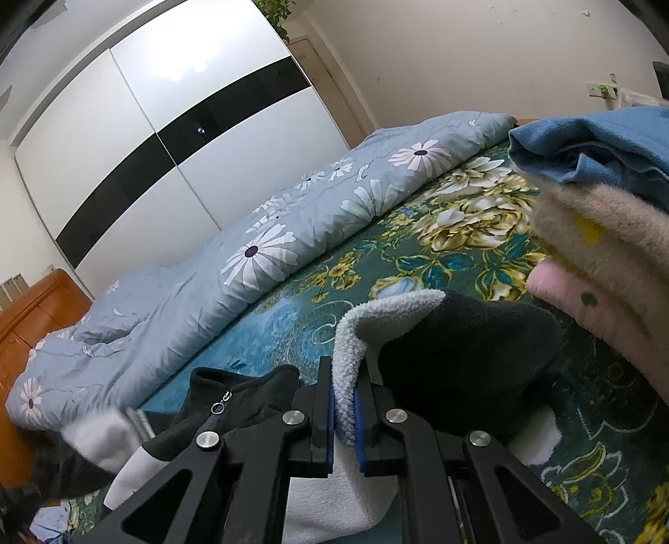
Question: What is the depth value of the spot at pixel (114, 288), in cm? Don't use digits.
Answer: One hundred two centimetres.

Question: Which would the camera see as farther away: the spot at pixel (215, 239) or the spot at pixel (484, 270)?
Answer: The spot at pixel (215, 239).

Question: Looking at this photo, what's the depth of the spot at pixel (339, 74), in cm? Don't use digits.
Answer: Two hundred seventy-five centimetres.

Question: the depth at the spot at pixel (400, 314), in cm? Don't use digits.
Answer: Eleven centimetres.

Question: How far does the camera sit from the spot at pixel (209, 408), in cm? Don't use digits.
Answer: Thirty centimetres.

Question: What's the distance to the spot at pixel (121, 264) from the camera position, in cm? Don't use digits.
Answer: One hundred forty-one centimetres.

